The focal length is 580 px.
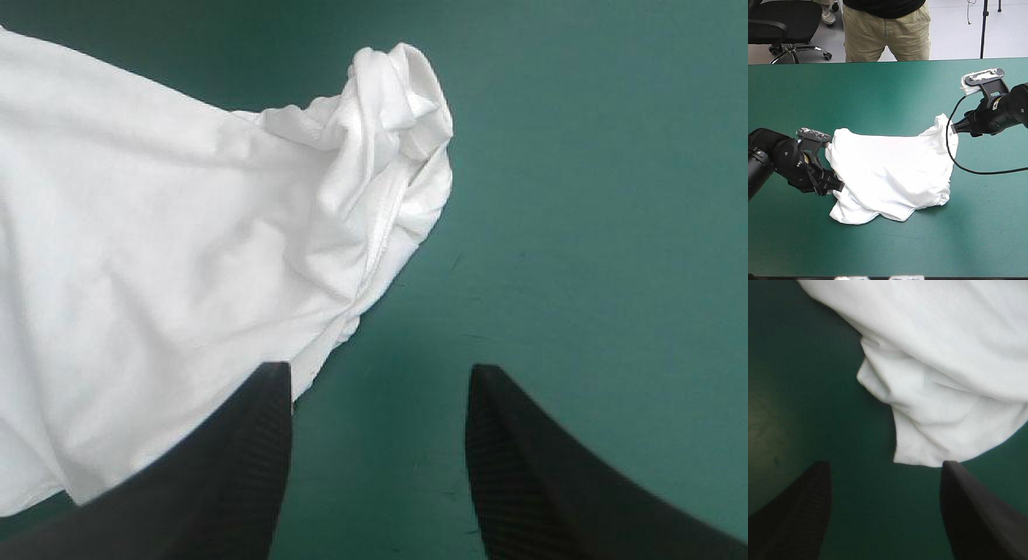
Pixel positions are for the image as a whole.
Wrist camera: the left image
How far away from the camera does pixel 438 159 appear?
1.123 feet

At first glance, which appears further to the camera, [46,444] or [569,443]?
[46,444]

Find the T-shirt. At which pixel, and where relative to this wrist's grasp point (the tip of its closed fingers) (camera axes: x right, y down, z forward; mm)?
(391, 105), offset (9, -114, 198)

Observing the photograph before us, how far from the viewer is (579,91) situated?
1.150 ft

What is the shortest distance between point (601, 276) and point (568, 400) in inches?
2.91

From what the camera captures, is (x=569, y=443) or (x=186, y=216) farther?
(x=186, y=216)

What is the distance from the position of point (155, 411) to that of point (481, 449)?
267mm

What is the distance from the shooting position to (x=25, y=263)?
339 mm

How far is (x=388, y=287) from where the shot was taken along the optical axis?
33.5 cm

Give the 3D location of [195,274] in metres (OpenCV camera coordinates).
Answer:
(-0.104, 0.012, 0.337)

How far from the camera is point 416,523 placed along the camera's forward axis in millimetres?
319

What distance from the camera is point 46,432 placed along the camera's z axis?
0.33m

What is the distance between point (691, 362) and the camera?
329 mm

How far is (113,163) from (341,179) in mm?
139

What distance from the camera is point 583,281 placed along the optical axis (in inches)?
13.21

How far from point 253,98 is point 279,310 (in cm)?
13.0

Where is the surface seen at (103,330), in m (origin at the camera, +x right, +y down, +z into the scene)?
(-0.154, 0.045, 0.333)
